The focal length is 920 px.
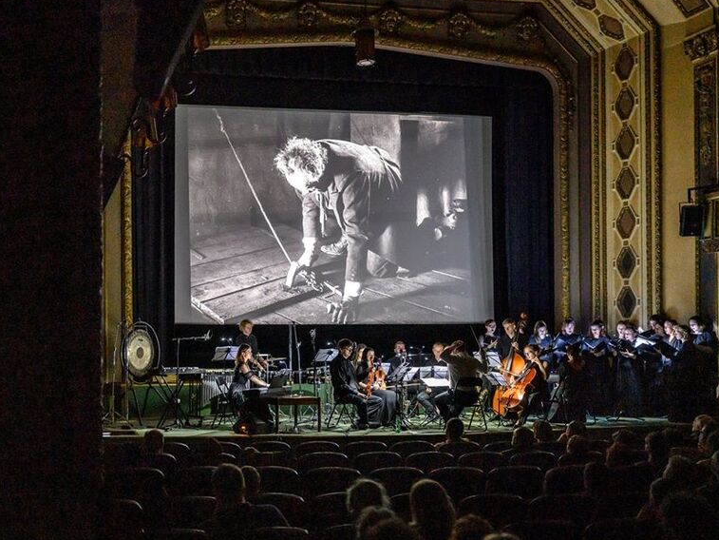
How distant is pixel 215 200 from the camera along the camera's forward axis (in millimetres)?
15504

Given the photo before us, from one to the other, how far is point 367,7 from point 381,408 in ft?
22.2

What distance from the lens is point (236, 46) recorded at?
14656mm

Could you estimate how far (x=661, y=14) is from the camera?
45.1 ft

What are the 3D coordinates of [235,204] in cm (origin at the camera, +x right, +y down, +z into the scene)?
(-209, -109, 1552)

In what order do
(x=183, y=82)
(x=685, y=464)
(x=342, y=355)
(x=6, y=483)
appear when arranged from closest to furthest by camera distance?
(x=6, y=483) → (x=685, y=464) → (x=183, y=82) → (x=342, y=355)

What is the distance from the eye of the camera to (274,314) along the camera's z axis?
609 inches

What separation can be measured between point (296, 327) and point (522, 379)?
4689 mm

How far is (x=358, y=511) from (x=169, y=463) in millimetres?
2921

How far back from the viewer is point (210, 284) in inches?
606

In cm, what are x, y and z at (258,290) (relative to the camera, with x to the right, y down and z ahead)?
(-169, 34, 1547)

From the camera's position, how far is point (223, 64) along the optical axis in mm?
14869

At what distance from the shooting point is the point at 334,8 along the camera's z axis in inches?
593

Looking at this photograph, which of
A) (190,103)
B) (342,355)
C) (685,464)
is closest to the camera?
(685,464)

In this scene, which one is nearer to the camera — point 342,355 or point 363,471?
point 363,471

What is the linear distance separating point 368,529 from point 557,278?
552 inches

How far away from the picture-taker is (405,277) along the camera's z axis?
16.0 metres

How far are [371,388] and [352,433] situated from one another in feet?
4.03

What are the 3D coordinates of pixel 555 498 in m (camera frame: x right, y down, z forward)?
(0.98, 1.15, 4.64)

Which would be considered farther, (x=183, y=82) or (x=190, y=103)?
(x=190, y=103)

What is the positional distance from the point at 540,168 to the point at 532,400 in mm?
5664

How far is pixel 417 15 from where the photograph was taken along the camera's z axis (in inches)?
605

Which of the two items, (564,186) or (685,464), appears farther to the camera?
(564,186)
